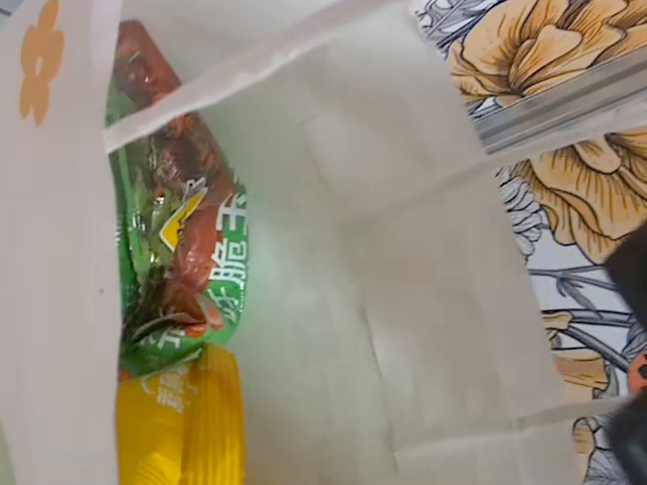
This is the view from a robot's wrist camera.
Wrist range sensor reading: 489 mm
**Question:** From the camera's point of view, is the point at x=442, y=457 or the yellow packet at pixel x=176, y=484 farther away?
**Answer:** point at x=442, y=457

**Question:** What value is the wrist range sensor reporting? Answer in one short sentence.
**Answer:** The wrist range sensor is reporting 489 mm.

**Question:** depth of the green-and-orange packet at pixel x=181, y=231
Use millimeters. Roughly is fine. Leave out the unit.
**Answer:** 234

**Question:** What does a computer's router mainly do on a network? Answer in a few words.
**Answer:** Forwards data between networks.

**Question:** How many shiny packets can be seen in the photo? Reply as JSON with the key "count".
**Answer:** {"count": 2}

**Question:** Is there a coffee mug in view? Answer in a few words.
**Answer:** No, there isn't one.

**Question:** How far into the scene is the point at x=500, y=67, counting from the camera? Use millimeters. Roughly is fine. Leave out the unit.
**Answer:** 721

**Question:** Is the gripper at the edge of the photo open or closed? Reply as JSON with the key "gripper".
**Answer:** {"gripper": "open"}

